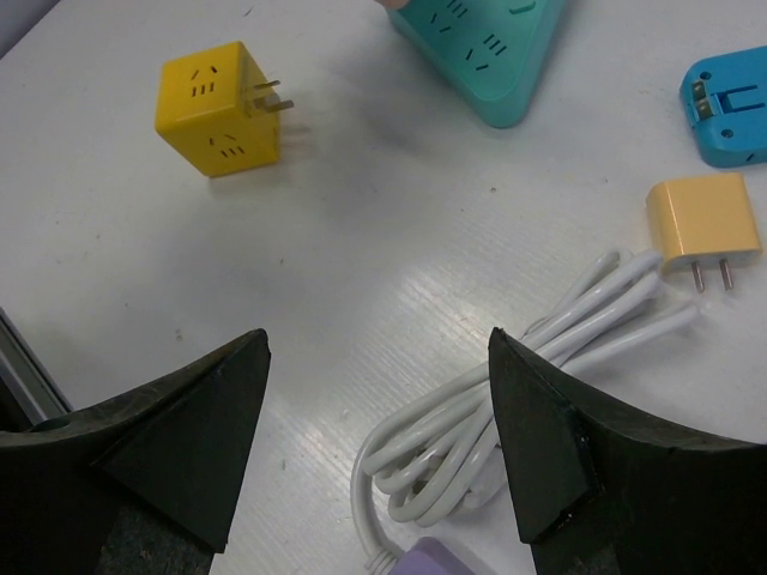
Measured from the gripper fingertips, where does the purple power strip sit? Use cm and the camera axes x forward, y left, z up, and give x, y, z. -> (5.5, -2.1, -10.1)
